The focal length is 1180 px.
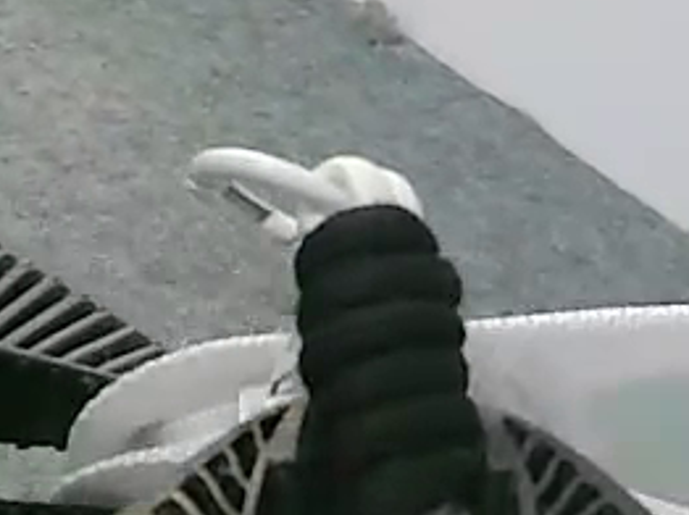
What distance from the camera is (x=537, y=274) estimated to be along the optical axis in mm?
489

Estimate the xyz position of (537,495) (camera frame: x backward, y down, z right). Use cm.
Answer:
(-11.4, 2.3, 1.9)

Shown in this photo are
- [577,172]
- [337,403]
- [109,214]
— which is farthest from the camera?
[577,172]

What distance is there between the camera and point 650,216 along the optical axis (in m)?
0.544

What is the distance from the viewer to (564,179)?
552 millimetres

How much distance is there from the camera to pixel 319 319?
0.427 feet

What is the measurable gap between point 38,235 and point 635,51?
26.9 cm

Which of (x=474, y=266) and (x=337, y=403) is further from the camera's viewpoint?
(x=474, y=266)

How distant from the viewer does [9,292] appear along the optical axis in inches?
6.11

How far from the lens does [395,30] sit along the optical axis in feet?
2.063

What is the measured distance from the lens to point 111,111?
51.1 cm

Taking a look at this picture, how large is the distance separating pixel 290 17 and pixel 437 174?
0.459ft

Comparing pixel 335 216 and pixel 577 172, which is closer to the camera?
pixel 335 216

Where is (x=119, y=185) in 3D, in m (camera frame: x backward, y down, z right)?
(-0.472, -0.028, -0.087)

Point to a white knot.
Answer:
[298,190]

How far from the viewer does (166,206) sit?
46.9 cm

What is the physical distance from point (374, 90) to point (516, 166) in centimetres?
8.1

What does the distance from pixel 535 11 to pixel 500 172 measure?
8.2 centimetres
